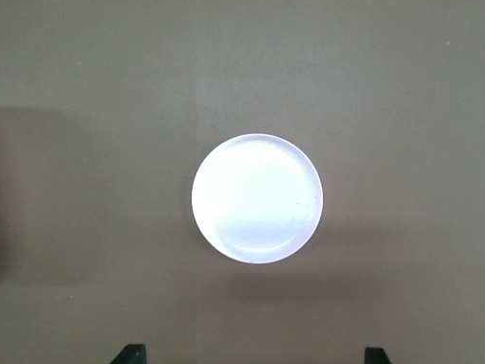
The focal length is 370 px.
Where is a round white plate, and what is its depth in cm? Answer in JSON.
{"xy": [256, 193], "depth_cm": 53.9}
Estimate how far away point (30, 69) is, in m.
0.504
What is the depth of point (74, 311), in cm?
57.0
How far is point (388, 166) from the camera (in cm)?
53.9
